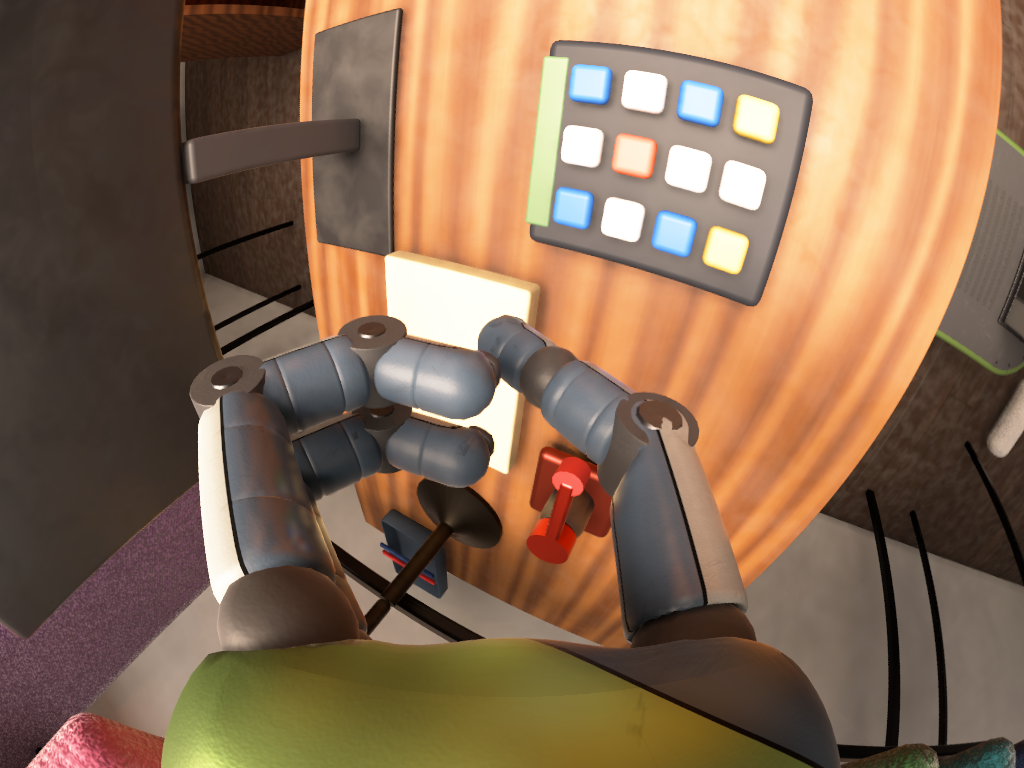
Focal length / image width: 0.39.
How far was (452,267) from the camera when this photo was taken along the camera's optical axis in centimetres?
34.6

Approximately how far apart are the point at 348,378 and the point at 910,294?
34.7 cm

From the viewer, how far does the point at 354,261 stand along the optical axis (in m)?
0.42

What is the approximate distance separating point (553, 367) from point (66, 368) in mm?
323

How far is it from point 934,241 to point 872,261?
6.0 cm

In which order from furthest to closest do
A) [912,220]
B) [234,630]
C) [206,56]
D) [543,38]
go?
[206,56]
[543,38]
[912,220]
[234,630]

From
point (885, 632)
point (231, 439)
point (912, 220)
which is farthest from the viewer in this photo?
point (885, 632)

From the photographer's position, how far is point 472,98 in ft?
0.88

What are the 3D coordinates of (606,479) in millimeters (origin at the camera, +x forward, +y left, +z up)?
(90, -22, -23)

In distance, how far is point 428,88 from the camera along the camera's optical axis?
0.912 feet

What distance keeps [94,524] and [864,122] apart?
2.122ft

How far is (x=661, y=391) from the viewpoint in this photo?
0.33 meters

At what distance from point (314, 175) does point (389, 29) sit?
190mm

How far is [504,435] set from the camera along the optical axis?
1.344 feet

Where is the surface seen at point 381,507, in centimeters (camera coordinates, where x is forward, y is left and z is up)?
(71.4, 25.1, -23.8)

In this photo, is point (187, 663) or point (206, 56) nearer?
point (187, 663)

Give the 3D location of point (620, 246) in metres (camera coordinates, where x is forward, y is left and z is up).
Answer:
(0.261, -0.076, 0.096)

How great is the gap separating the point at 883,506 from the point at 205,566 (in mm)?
1834

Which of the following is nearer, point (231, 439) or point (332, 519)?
point (231, 439)

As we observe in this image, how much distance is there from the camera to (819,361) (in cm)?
24.5

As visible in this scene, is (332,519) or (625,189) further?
(332,519)

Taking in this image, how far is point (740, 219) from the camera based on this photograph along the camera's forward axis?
0.695ft

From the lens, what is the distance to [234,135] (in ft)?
0.69
